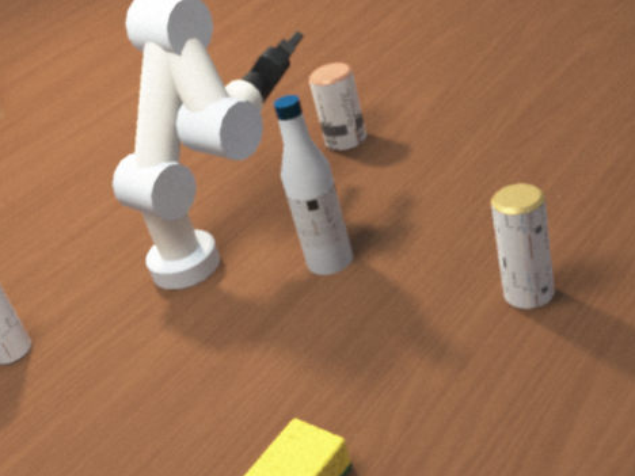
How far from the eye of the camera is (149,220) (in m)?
1.082

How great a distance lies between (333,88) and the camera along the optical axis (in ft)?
4.132

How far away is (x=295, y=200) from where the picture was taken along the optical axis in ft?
3.335

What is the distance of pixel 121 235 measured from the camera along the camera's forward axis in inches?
50.08

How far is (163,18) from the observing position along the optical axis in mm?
994

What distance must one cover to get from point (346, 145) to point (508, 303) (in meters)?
0.450

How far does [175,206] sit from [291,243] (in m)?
0.174

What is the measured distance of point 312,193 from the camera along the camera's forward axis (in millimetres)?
1005

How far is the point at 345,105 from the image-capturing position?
4.191 feet

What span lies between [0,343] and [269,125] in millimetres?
617

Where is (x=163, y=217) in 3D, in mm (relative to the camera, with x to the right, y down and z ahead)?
(-193, -26, 1052)

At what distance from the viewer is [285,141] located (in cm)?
98.7

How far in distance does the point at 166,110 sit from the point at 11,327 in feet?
1.106

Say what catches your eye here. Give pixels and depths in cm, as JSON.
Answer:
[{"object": "bottle", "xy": [311, 193], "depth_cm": 100.5}, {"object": "can", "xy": [523, 246], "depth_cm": 88.6}]

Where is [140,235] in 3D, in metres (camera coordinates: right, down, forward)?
(-0.266, -0.004, 1.259)
